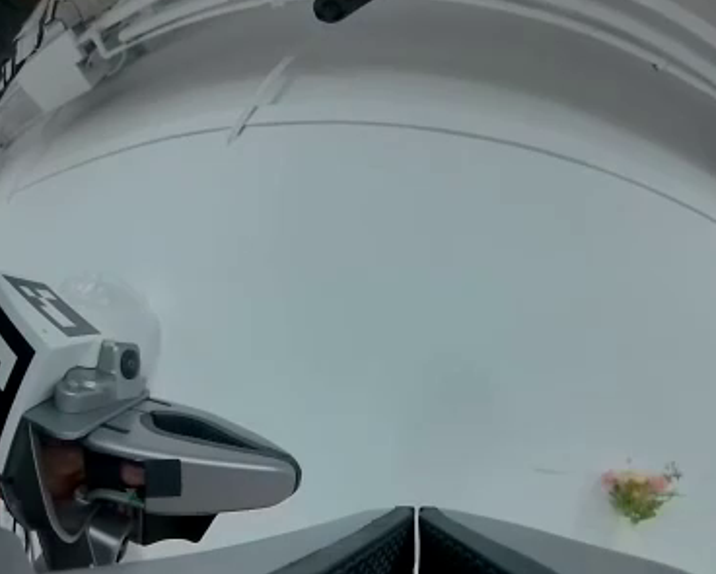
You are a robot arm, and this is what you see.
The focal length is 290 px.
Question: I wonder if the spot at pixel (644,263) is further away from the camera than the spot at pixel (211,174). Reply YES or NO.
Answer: NO.

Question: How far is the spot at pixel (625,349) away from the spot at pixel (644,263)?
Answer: 0.335 m.

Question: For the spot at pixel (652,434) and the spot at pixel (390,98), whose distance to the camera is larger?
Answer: The spot at pixel (390,98).

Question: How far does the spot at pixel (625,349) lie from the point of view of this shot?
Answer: 0.585 m.

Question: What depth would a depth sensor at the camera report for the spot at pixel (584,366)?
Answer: 0.594 m.

